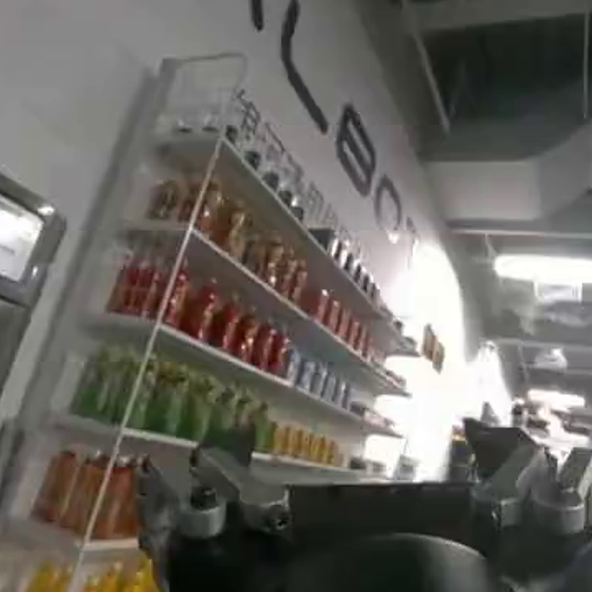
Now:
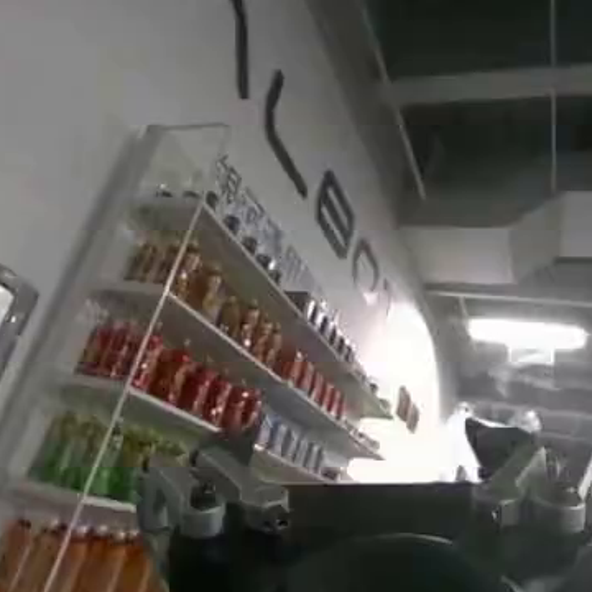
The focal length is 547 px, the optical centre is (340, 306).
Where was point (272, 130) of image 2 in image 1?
[289, 63]
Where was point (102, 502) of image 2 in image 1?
[141, 434]
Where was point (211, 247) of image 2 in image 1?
[233, 184]
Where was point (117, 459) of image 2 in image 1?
[152, 394]
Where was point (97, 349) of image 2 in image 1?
[126, 287]
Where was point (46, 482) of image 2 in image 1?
[87, 416]
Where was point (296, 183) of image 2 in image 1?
[316, 117]
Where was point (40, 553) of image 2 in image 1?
[86, 481]
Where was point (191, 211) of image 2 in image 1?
[211, 147]
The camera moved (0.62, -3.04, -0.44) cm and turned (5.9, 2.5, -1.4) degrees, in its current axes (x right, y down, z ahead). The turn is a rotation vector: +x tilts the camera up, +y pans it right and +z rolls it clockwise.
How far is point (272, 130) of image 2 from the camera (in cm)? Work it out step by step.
In image 1: (289, 63)
Lens distortion: small
Without the rotation = (289, 63) rotated by (-5.9, -2.5, 1.4) degrees = (272, 125)
Parallax in y = 125 − 130 = -5 px, too small to triangulate
Estimated depth ≈ 290.9 cm
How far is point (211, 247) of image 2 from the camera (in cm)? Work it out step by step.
In image 1: (233, 184)
Lens distortion: small
Without the rotation = (233, 184) rotated by (-5.9, -2.5, 1.4) degrees = (212, 238)
Parallax in y = 238 − 247 = -9 px, too small to triangulate
Estimated depth ≈ 198.3 cm
